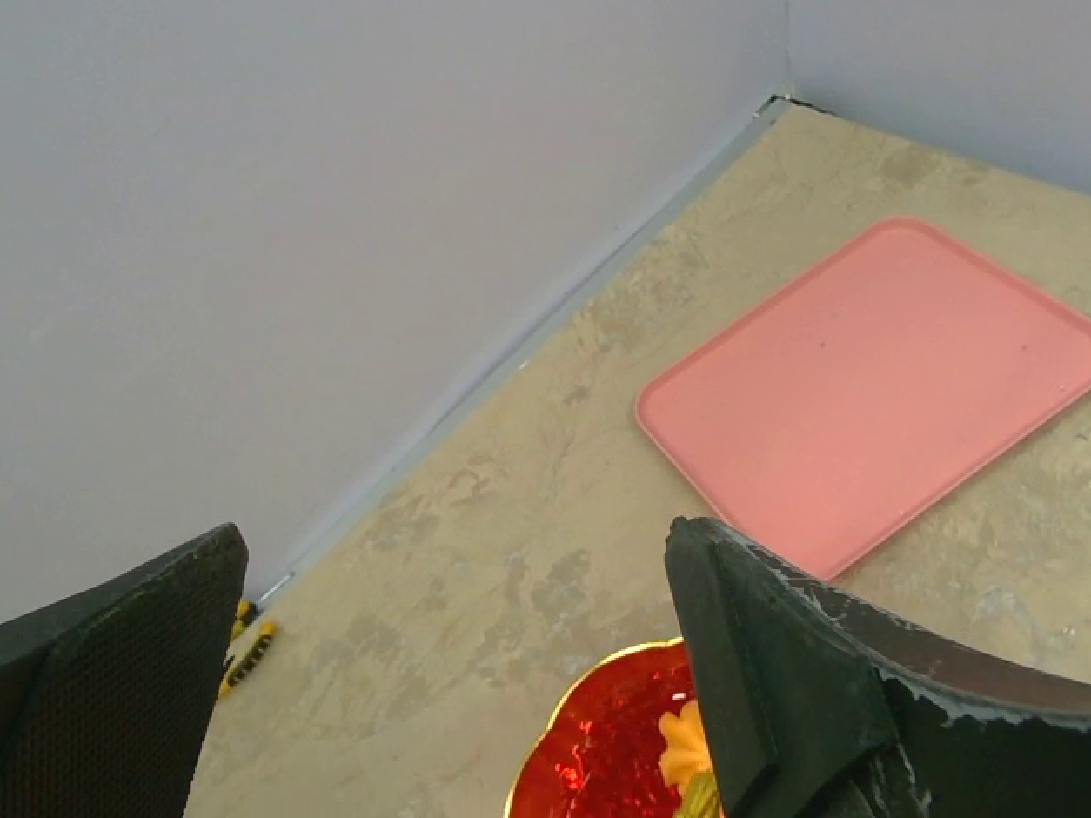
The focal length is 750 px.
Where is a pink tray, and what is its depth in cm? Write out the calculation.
Pixel: (910, 357)
Edges: (709, 503), (1017, 278)
Size in pixels = √((1017 − 709)² + (503 − 278)²) = 381 px
True size ≈ 30.7 cm
Depth = focal length × true size / size in pixels = 750 × 30.7 / 381 = 60.4 cm
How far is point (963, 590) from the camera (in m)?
0.493
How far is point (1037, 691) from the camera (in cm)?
6.6
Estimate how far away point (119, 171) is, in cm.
46.4
